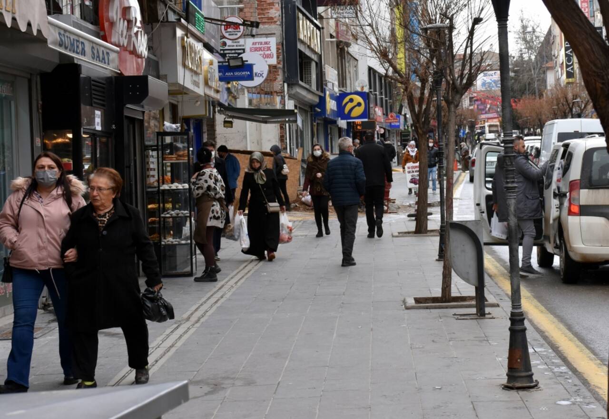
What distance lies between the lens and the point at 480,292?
31.0 ft

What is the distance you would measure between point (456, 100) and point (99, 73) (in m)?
5.82

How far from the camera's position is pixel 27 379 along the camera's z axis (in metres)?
6.89

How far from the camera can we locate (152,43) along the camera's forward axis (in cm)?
1634

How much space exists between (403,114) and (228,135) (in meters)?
46.1

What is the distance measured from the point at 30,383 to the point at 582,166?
723 centimetres

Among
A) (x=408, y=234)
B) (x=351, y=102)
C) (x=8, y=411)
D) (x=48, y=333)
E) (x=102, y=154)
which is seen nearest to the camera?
(x=8, y=411)

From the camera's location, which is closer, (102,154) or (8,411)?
(8,411)

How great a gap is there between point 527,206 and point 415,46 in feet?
21.3

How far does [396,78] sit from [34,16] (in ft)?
35.8

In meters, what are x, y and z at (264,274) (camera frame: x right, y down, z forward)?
(-0.56, 0.92, 13.92)

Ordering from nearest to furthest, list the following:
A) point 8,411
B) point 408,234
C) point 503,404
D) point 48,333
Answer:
1. point 8,411
2. point 503,404
3. point 48,333
4. point 408,234

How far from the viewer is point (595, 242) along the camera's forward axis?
1157cm

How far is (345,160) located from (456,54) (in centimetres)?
242

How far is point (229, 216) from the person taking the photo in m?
16.7

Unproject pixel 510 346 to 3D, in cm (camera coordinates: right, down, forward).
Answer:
(140, 93, 666)

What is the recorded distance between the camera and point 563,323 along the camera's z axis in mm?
9406

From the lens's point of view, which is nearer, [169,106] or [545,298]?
[545,298]

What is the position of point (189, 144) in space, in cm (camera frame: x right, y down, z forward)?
(-160, -91, 1366)

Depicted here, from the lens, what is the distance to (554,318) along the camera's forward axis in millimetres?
9641

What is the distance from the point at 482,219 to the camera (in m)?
14.6

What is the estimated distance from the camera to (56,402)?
2379 millimetres

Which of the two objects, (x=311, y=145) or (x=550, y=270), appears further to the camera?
(x=311, y=145)
